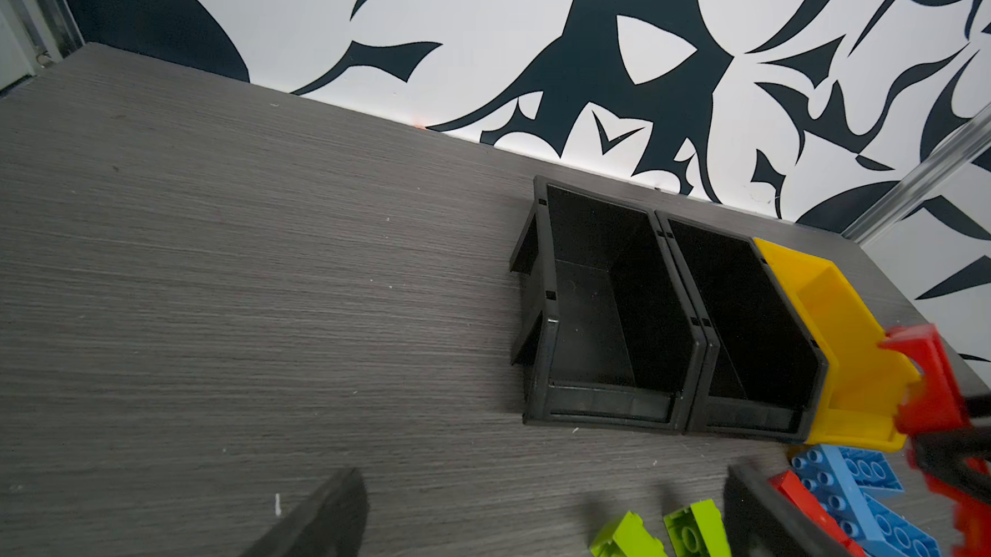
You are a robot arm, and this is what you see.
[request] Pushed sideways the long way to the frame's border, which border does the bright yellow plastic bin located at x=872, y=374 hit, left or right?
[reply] left
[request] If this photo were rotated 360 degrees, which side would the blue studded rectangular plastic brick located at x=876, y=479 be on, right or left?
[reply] right
